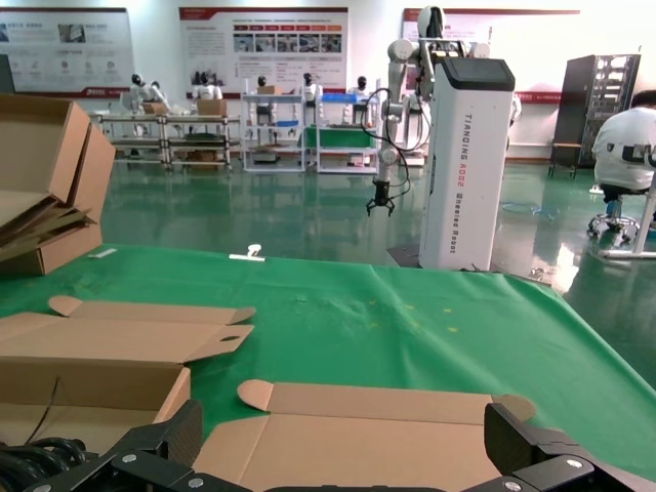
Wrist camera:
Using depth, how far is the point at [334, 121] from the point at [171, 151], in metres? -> 2.294
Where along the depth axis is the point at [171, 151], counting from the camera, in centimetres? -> 554.4
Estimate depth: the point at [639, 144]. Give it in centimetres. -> 260.2
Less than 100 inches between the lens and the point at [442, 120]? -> yes
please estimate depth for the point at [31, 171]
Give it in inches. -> 27.1
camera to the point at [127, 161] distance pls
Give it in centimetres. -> 566.6
